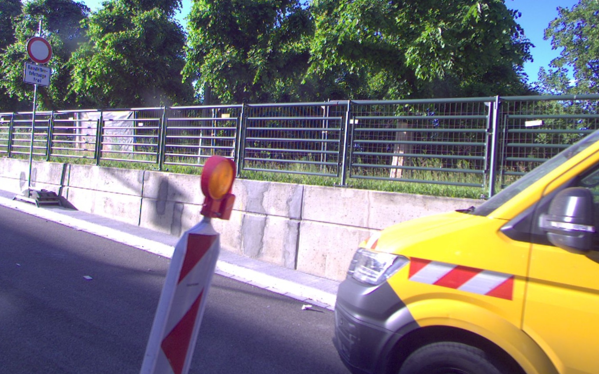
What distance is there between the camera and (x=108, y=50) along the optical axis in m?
17.2

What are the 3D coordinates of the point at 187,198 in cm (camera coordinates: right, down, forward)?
(-199, 20, 749)

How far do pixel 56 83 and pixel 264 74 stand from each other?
52.2ft

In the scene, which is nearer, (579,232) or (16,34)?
(579,232)

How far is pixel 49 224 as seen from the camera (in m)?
8.05

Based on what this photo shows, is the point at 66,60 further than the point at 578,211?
Yes

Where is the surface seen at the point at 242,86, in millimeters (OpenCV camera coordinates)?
(-2248, -3765, 16606)

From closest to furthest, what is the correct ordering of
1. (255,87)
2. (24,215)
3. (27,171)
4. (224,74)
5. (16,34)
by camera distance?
(24,215) → (27,171) → (224,74) → (255,87) → (16,34)

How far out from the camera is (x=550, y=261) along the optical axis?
240 centimetres

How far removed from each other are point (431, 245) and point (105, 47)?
19373 mm

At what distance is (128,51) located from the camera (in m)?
17.5

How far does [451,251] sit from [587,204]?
741mm

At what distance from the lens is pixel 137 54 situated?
58.5ft

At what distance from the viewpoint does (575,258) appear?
7.60 ft

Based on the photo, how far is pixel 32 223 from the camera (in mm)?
7863

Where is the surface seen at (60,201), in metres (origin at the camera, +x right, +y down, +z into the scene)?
(-5.44, 0.32, 9.43)

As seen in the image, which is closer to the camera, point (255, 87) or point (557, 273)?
point (557, 273)

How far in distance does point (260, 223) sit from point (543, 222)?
4.59 m

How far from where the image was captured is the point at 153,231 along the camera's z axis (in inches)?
310

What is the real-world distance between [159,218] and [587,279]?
6.82 m

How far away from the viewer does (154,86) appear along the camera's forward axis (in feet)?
62.4

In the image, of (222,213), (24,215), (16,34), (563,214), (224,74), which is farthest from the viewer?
(16,34)

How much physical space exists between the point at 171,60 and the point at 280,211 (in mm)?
14133
